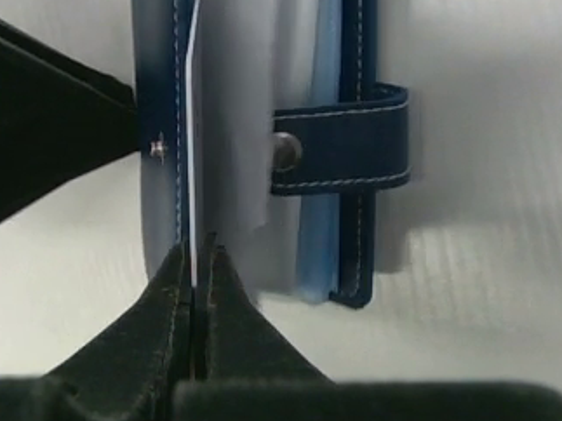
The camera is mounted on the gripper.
### For the log: distance between the surface at (256, 348) and the surface at (86, 373)? Report lengths in m.
0.02

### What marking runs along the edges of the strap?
A line of pale stitching runs along its edges.

### Next: the surface at (256, 348) or the surface at (296, 171), which is closer to the camera?
surface at (256, 348)

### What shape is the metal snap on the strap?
Round

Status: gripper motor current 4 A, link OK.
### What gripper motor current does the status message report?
The status message reports a gripper motor current of 4 A.

### How far away from the viewer does the surface at (110, 296) sit? Report lengths in m.
0.25

### How far back from the lens is the thin pale credit card at (195, 122)? Report lengths in m.
0.14

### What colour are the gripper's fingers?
Black

